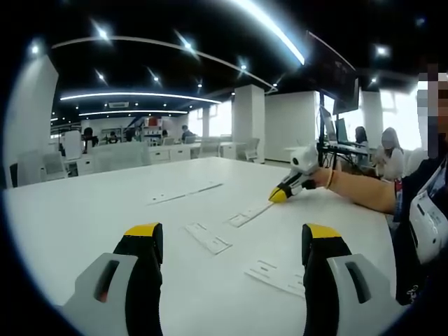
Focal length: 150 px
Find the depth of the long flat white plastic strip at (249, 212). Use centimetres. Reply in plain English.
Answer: The z-distance from the camera to the long flat white plastic strip at (249, 212) is 41 cm.
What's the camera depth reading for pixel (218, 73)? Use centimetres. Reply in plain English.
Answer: Seen from the camera, pixel (218, 73) lies at a depth of 382 cm.
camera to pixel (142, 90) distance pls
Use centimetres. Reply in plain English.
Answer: Measured from the camera, pixel (142, 90) is 399 cm away.
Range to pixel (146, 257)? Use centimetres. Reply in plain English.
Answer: Pixel (146, 257) has a depth from the camera of 6 cm.
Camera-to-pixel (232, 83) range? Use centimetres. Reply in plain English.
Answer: Seen from the camera, pixel (232, 83) lies at a depth of 450 cm.
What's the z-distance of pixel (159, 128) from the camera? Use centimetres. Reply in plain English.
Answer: As far as I can tell, pixel (159, 128) is 539 cm from the camera.
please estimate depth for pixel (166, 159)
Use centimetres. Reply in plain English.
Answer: The range from the camera to pixel (166, 159) is 264 cm.
